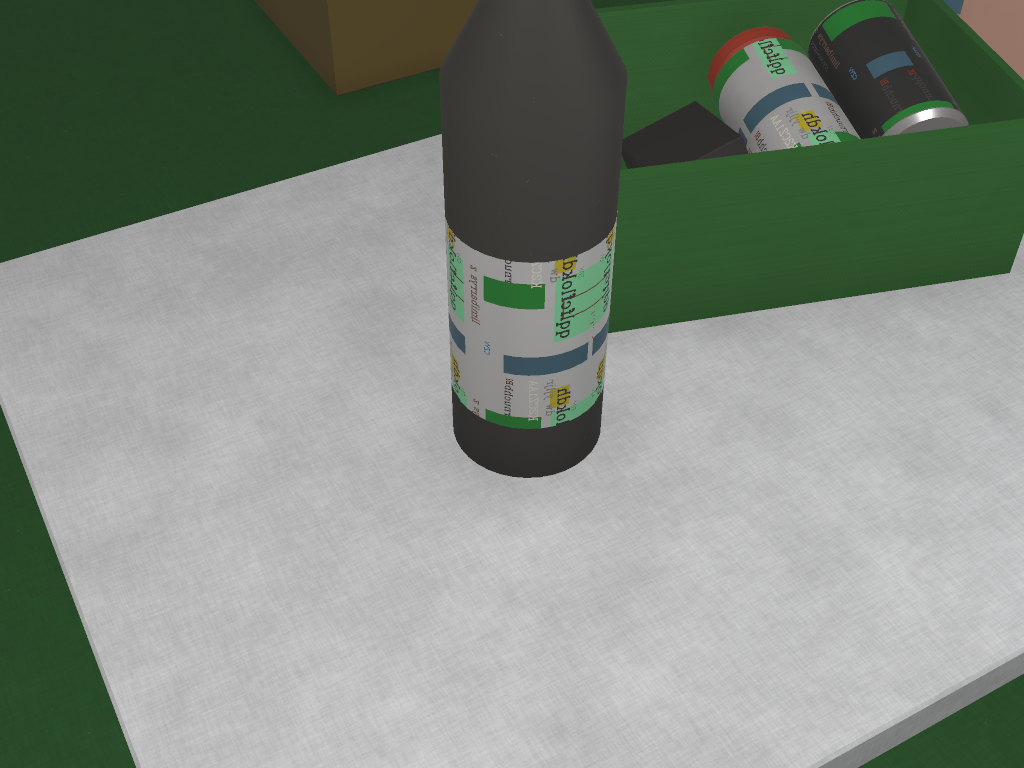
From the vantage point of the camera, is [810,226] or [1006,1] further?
[1006,1]

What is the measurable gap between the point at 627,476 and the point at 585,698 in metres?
0.149

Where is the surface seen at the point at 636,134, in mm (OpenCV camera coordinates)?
(87, -174, 879)

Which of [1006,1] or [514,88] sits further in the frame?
[1006,1]

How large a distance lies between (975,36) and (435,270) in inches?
15.60

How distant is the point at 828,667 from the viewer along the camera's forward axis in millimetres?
626

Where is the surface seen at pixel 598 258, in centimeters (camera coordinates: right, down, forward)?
(4.3, -6.3, 62.8)

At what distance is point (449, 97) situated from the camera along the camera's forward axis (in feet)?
1.881

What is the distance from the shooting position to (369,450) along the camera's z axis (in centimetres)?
73.2

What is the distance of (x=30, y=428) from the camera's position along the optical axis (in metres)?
0.744

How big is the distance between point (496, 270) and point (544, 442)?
0.122 m

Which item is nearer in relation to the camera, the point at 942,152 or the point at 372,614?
the point at 372,614

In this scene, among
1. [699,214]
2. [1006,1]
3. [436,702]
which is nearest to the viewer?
[436,702]

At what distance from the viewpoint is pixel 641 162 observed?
84.2cm

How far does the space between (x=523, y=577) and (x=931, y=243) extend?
1.193 feet

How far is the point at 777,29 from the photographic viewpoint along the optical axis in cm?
87.0

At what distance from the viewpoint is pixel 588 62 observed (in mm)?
558

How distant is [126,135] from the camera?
2117 millimetres

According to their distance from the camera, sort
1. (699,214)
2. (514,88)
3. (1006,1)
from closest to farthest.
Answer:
(514,88), (699,214), (1006,1)

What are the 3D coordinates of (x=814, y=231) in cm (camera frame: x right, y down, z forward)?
(18.9, -9.5, 78.9)

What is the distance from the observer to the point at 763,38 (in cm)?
85.9

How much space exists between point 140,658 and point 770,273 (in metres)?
0.444

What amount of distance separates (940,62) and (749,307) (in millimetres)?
240
